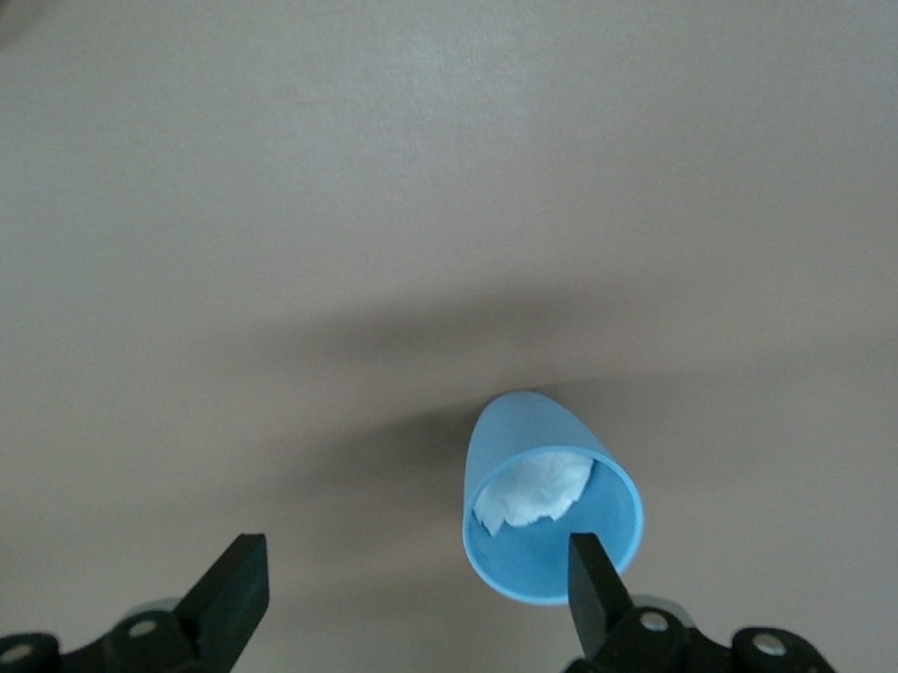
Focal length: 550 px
**Using the camera on the wrist, should the hand be nudged up or down to point right at the blue cup located at (522, 561)?**
Down

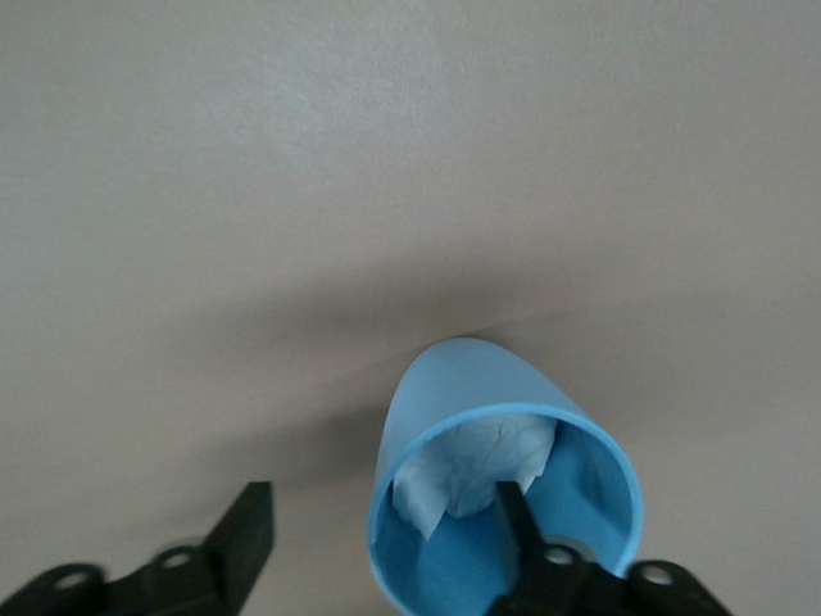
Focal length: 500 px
**Using the camera on the wrist, should the hand be nudged up or down to point right at the blue cup located at (466, 379)?**
Up

